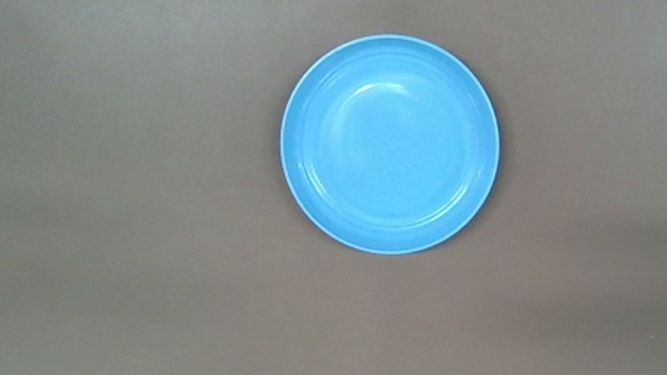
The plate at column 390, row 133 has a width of 20.0 centimeters.
